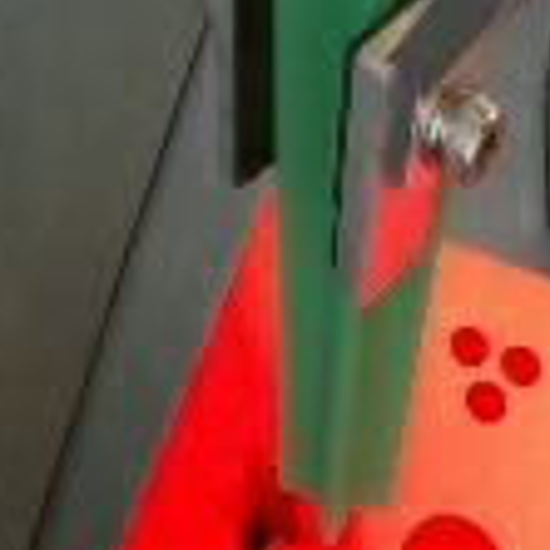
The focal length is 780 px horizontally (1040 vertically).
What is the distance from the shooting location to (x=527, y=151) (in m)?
0.434

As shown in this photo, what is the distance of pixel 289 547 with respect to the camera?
0.858 feet

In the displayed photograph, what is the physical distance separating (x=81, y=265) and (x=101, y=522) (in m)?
0.093

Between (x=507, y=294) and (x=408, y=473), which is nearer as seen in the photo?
(x=408, y=473)

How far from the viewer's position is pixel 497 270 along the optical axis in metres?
0.323

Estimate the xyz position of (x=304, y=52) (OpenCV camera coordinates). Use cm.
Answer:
(0.5, -2.8, 13.2)

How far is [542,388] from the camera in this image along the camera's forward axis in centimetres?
29.3

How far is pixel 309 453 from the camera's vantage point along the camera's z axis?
0.661ft

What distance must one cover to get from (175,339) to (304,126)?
0.236m

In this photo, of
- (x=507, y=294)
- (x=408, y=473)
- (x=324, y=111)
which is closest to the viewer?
(x=324, y=111)

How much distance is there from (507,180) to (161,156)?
189mm

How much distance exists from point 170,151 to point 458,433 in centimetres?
21.7

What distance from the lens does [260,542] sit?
302 millimetres

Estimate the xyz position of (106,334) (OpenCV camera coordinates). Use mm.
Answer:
(-80, 22, 368)

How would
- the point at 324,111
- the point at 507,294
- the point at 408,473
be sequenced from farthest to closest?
the point at 507,294, the point at 408,473, the point at 324,111

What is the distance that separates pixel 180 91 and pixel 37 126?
105mm

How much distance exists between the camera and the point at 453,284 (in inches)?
12.56

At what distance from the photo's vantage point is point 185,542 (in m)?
0.261

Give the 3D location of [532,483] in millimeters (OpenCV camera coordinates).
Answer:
(92, 56, 273)

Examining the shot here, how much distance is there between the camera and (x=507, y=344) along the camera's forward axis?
30.4 centimetres

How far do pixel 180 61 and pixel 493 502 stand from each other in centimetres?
27.1
